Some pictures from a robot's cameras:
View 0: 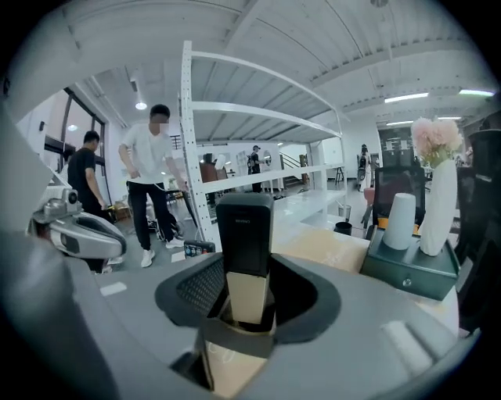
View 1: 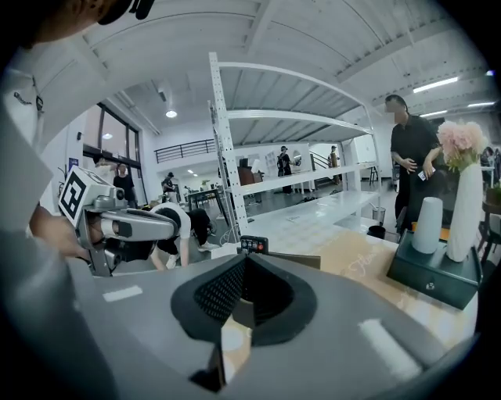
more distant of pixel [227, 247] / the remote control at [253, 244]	Pixel [227, 247].
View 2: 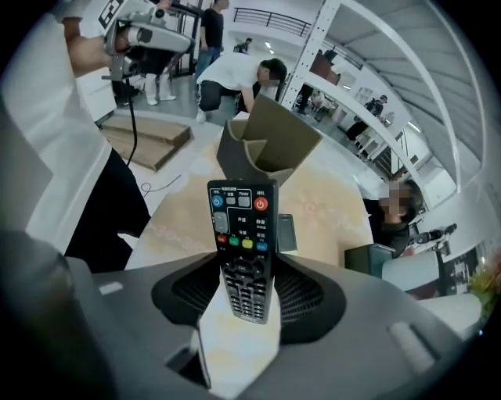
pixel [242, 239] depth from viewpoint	0.09 m.
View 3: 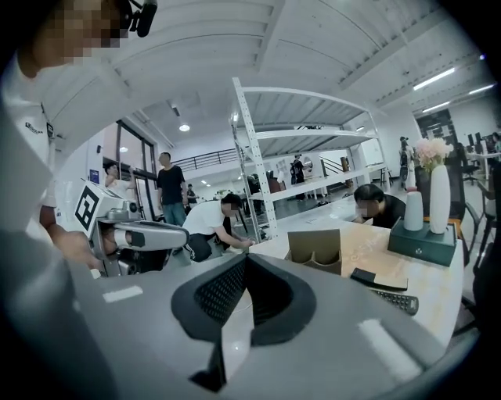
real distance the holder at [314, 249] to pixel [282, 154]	1.30 m.
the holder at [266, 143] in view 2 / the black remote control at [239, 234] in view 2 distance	0.18 m.
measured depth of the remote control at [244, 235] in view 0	0.10 m.
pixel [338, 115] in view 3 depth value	1.27 m.
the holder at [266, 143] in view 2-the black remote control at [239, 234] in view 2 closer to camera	The black remote control.
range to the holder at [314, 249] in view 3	0.32 m.
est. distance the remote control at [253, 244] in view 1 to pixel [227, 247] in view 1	0.41 m.
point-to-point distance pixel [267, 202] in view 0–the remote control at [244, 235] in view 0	0.03 m.
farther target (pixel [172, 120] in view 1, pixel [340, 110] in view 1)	Pixel [172, 120] in view 1.
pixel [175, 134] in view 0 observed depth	4.94 m.
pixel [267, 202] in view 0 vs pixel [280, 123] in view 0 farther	Pixel [280, 123] in view 0.
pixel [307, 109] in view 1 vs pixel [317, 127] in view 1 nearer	Pixel [317, 127] in view 1.
